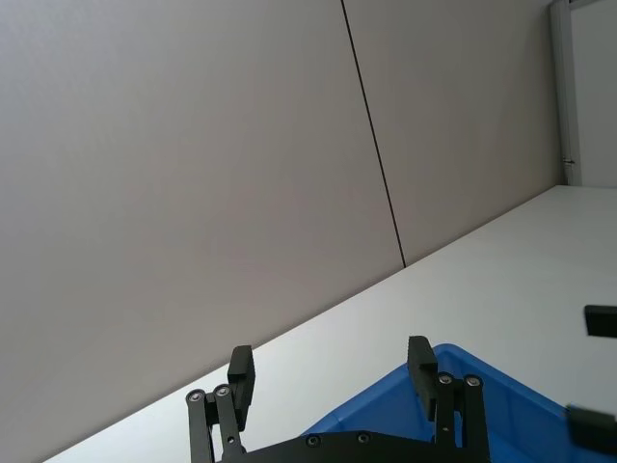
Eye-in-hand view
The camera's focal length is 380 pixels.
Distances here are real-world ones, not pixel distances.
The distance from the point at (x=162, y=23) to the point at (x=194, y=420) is 448 millimetres.
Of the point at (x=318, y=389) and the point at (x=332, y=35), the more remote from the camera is the point at (x=332, y=35).
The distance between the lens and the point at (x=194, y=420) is 149 millimetres.
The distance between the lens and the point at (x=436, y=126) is 641 millimetres.
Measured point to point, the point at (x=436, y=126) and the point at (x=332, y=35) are 234 millimetres apart.
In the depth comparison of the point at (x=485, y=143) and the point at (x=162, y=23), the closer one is the point at (x=162, y=23).
